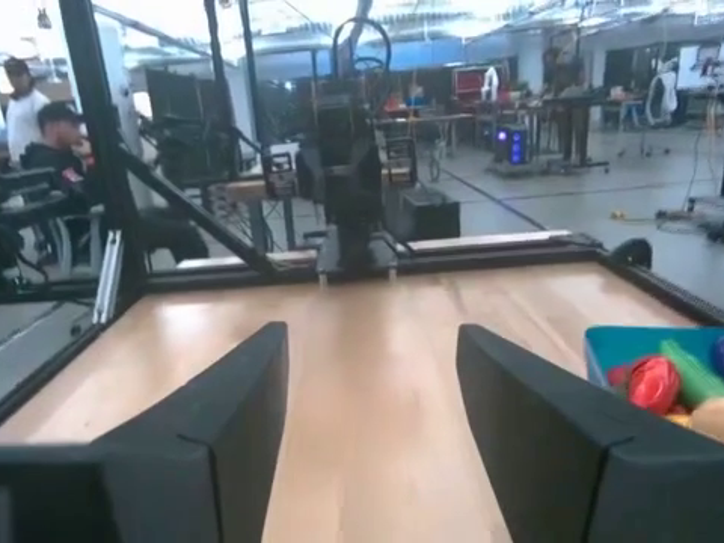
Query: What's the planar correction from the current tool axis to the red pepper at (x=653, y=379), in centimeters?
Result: Shift 20.4cm right and 12.7cm down.
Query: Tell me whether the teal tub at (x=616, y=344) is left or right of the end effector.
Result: I'm going with right.
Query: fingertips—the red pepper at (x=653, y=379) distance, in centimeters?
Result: Approximately 30.0cm.
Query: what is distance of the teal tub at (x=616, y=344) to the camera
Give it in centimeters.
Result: It's roughly 39.4cm from the lens.
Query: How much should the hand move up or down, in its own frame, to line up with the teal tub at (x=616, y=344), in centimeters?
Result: The gripper should go 14.1cm down.
